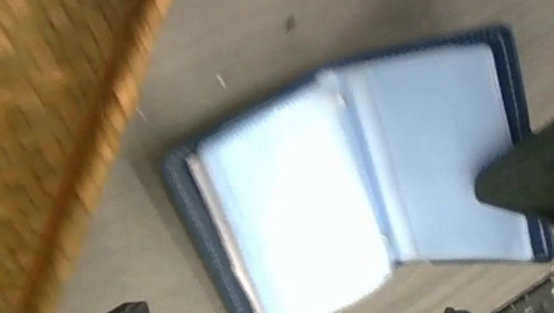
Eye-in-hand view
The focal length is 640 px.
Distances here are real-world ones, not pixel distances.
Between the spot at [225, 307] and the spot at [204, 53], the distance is 10.7 centimeters.
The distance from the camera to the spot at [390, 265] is 30.3 centimeters.
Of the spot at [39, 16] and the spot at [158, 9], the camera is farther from the spot at [39, 16].
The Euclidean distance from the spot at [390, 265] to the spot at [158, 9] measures 17.2 centimeters.
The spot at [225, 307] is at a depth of 27.5 centimeters.
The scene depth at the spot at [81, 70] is 23.9 centimeters.
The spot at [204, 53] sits 25.8 centimeters from the camera.
